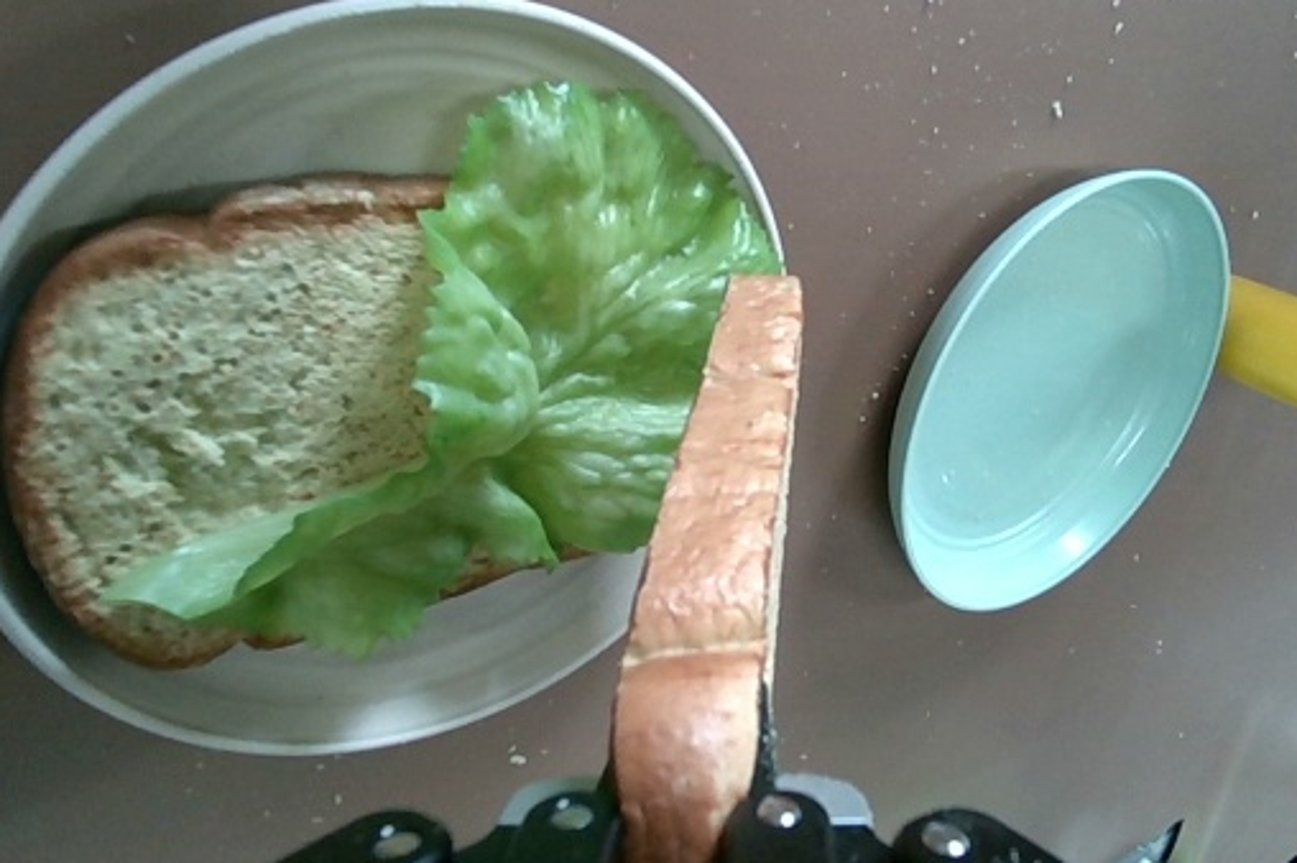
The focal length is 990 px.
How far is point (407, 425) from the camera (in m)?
0.239
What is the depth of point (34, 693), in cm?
23.8
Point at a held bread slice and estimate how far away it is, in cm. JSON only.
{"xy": [716, 534], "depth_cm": 14.3}
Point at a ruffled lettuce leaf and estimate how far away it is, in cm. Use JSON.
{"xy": [575, 300], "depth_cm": 24.5}
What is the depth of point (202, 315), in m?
0.202
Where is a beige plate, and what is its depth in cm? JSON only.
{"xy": [90, 197], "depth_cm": 18.9}
